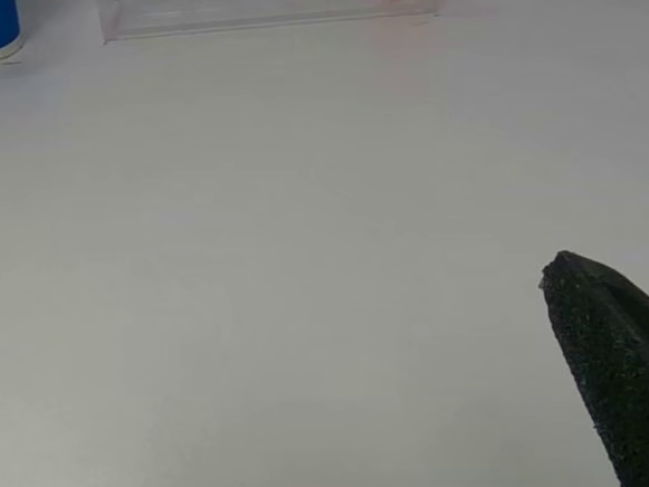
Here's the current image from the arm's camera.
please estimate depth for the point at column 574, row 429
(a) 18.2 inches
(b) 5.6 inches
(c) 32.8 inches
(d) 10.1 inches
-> d
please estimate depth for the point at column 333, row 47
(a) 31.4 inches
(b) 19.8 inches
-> b
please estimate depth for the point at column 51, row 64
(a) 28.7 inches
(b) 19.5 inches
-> b
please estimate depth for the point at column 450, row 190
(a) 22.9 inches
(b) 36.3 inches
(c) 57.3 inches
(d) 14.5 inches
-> d
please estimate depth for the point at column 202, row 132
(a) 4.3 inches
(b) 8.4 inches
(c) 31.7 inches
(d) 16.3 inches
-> d
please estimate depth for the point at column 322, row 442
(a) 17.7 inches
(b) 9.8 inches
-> b
